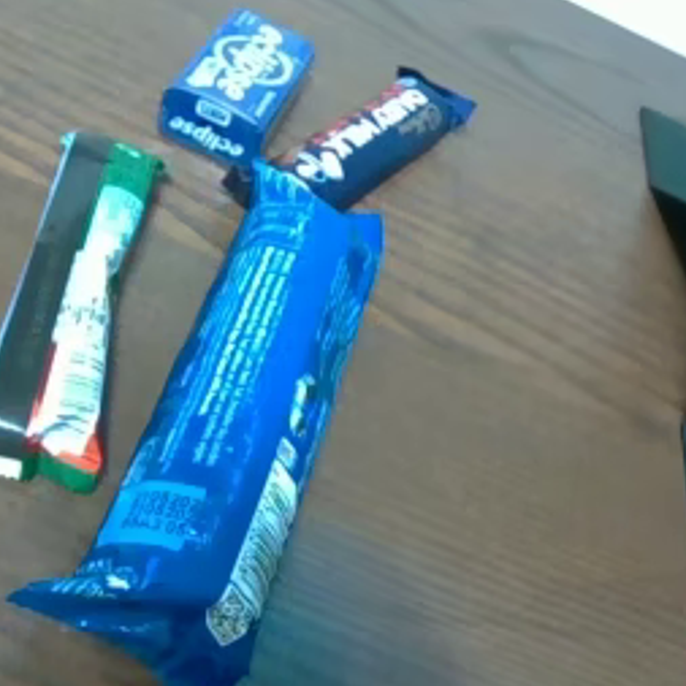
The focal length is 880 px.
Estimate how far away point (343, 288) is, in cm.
26.2
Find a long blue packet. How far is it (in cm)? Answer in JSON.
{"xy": [164, 592], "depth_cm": 18.6}
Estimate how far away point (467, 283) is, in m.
0.346
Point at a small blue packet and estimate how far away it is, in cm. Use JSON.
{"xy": [223, 101], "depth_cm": 32.3}
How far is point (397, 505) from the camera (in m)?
0.270
